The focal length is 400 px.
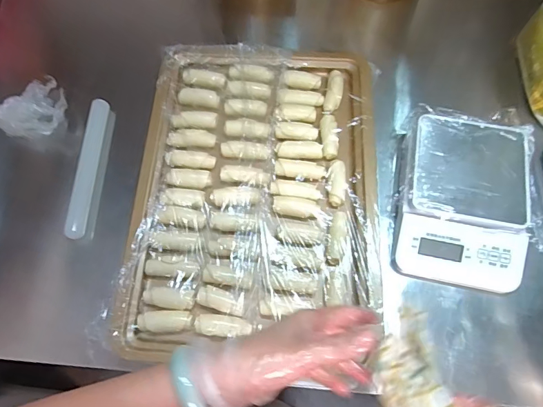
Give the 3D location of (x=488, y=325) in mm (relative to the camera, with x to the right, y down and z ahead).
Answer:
(281, 159, 532)

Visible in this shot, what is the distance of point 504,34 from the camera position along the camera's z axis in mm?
802

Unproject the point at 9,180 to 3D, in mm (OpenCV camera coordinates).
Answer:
(-571, -50, 838)

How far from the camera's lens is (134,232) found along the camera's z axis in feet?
1.736

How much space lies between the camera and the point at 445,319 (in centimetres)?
53.2

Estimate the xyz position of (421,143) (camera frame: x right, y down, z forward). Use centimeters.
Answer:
(20.8, -8.4, 56.6)

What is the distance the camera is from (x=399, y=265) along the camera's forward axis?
54.2 cm

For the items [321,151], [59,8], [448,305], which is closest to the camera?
[448,305]

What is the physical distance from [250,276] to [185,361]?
0.745 ft

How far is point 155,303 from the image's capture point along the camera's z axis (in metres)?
0.505

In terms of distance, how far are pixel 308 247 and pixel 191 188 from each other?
184mm

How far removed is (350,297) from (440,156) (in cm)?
23.0

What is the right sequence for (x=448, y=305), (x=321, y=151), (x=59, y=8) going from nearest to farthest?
1. (x=448, y=305)
2. (x=321, y=151)
3. (x=59, y=8)

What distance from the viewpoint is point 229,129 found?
60.3cm

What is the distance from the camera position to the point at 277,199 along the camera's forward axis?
563 mm

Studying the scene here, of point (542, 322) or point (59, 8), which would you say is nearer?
point (542, 322)

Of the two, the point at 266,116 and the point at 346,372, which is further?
the point at 266,116

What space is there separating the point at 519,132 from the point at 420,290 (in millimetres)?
267

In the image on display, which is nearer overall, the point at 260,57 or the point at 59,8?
the point at 260,57

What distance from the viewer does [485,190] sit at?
1.779ft

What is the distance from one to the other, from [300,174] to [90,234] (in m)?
0.316

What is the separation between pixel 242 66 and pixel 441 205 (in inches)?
14.45

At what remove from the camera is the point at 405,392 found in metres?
0.297
